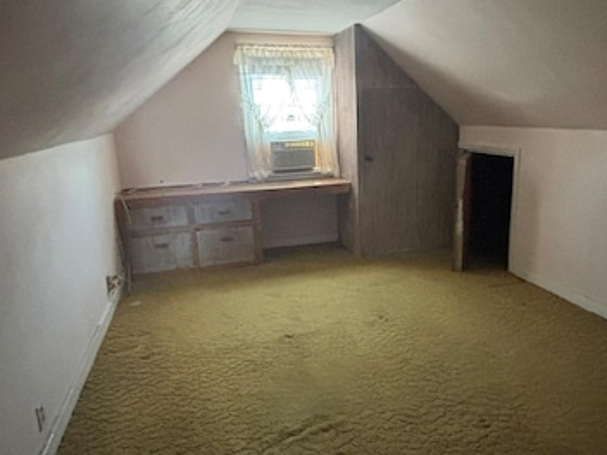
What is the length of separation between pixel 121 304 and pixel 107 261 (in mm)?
386

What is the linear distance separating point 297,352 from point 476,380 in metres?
1.05

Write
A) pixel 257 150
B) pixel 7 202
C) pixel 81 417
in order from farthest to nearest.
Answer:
1. pixel 257 150
2. pixel 81 417
3. pixel 7 202

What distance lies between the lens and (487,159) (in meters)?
4.61

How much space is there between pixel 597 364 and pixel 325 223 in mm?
3153

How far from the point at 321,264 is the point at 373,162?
1.11m

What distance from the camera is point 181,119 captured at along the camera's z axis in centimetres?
456

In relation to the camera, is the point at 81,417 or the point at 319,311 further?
the point at 319,311

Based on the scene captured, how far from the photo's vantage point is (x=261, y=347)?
2.90 metres

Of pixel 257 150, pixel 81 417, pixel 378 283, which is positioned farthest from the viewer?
pixel 257 150

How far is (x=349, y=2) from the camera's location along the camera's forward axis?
126 inches

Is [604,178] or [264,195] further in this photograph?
[264,195]

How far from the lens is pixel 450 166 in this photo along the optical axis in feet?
14.7

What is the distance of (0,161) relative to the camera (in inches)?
72.3

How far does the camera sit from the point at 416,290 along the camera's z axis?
3.65 m

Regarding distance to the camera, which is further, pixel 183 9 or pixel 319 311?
pixel 319 311

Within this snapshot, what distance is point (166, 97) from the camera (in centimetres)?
450

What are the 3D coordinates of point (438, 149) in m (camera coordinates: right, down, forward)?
(1.39, -0.80, 4.41)

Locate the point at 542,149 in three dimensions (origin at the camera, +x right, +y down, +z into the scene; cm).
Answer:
(192, -63, 340)

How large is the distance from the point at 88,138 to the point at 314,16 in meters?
1.95

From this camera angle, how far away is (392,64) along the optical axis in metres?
4.15

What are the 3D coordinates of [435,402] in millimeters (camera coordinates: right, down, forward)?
(660, 853, 2187)

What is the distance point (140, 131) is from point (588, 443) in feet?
14.0
